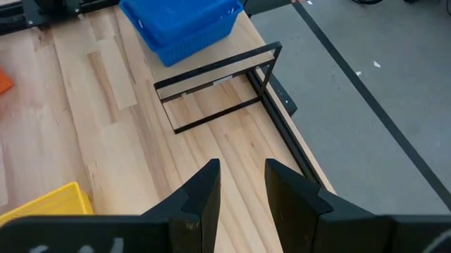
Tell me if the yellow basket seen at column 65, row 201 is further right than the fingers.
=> no
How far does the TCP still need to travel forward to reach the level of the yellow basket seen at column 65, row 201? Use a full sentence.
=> The forward offset of the yellow basket seen at column 65, row 201 from the gripper's fingertips along the approach axis is 234 millimeters.
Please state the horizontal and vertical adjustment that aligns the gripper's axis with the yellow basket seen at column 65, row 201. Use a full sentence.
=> To line the gripper up with the yellow basket seen at column 65, row 201 in its own frame, it should move 291 millimeters to the left and 208 millimeters down.
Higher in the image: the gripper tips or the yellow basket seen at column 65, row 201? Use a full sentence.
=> In the image, the gripper tips appear higher than the yellow basket seen at column 65, row 201.
